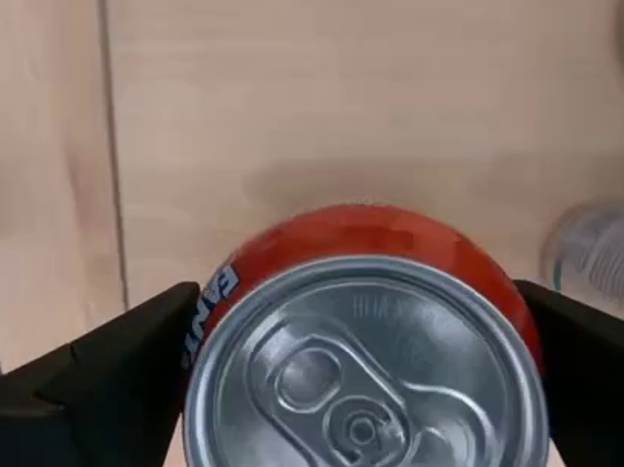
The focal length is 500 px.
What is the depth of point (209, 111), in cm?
20.7
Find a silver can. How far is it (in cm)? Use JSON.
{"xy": [365, 384], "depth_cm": 8.4}
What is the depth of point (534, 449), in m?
0.082
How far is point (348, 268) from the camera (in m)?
0.083
